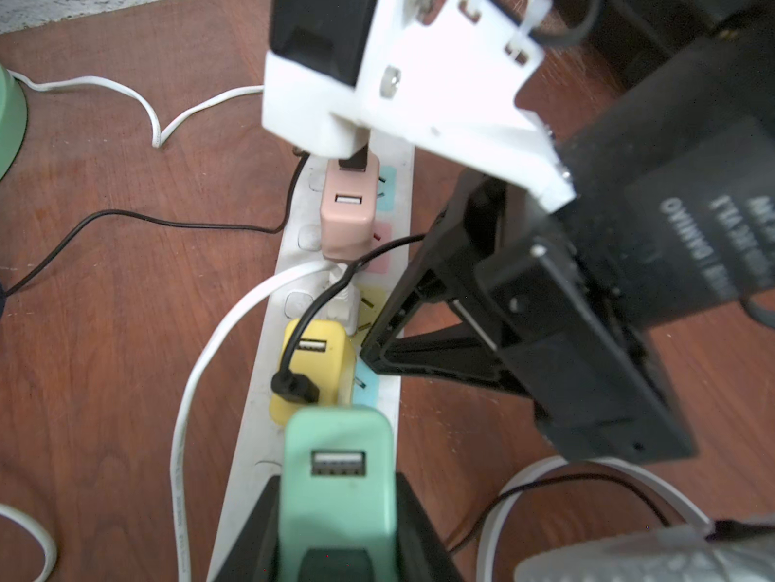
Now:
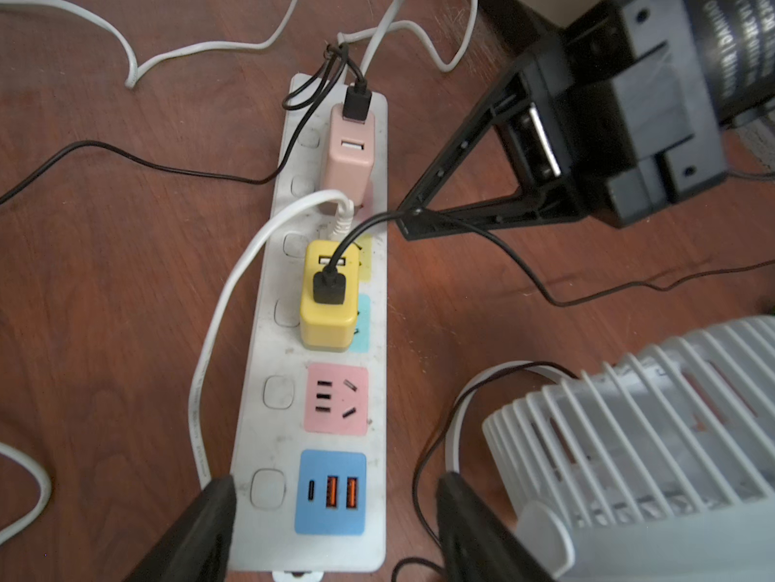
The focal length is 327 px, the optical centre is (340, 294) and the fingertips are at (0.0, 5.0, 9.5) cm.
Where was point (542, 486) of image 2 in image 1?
out of view
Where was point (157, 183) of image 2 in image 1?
[176, 239]
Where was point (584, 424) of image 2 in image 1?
out of view
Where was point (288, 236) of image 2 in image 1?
[291, 296]
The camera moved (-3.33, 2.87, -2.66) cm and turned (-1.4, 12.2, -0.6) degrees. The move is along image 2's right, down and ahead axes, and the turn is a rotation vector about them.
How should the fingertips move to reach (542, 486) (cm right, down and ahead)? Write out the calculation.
Match in image 1: out of view, so can't triangulate
Depth ≈ 13.1 cm
Right of the camera ≈ 8.1 cm
Down from the camera ≈ 7.2 cm
Offset = (right, down, depth) - fingertips = (8.1, 7.2, 13.1) - (0.0, 5.0, 9.5) = (8.1, 2.2, 3.6) cm
Between the fingers? no
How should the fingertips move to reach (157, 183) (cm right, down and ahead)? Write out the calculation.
Match in image 1: (176, 239)
Lens distortion: small
Without the rotation = (176, 239) rotated by (1.4, -12.2, 0.6) degrees = (76, 220)
Shift in x = 76 - 157 = -81 px
Pixels from centre = 76 - 340 = -264 px
Depth = (focal length * move right - pixels from centre * move ahead) / shift = (327 * (-3.33) - (-264) * (-2.66)) / (-81) = (-1088.91 - 702.24) / (-81) = -1791.15 / (-81) = 22.1 cm
Right of the camera ≈ -12.4 cm
Down from the camera ≈ -7.1 cm
Offset = (right, down, depth) - fingertips = (-12.4, -7.1, 22.1) - (0.0, 5.0, 9.5) = (-12.4, -12.1, 12.6) cm
Between the fingers? no
